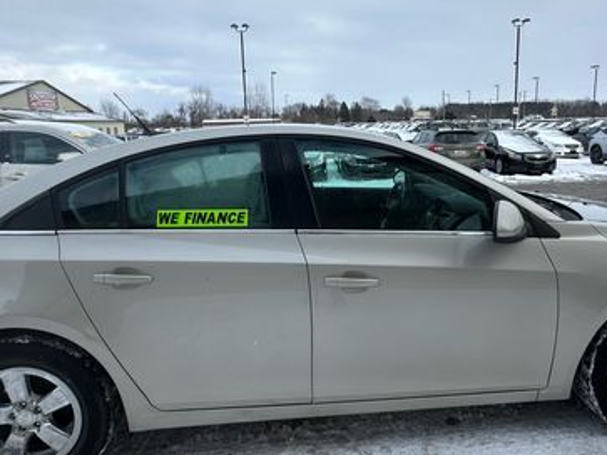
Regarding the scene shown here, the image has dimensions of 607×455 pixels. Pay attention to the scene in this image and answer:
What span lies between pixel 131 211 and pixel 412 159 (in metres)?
1.38

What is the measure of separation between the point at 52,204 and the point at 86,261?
34 centimetres

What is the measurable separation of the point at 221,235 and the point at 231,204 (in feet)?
0.50

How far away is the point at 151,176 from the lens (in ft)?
8.33

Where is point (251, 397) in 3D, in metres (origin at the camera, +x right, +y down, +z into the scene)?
(-0.24, 0.80, 2.54)

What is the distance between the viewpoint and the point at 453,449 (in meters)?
2.70

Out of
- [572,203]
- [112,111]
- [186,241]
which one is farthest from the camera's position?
[112,111]

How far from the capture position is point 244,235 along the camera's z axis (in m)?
2.46

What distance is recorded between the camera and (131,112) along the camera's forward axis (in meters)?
3.95

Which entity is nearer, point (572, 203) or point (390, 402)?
point (390, 402)

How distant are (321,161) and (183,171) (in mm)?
676

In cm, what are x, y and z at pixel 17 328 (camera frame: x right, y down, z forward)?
(-127, 44, 244)

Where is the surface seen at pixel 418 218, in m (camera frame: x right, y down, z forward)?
(0.57, -0.05, 2.54)

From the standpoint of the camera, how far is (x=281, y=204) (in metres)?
2.51

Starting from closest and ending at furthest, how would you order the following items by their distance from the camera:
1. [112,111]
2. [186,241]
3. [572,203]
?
[186,241] → [572,203] → [112,111]

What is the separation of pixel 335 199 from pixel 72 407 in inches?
60.7

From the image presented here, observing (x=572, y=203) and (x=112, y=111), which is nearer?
(x=572, y=203)

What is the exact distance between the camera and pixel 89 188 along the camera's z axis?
2.50m

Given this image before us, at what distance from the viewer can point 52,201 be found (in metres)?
2.49

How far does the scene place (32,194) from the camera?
2510mm

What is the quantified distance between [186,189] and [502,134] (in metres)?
16.4

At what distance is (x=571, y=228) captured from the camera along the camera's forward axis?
2.57 meters

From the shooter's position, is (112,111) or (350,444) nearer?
(350,444)
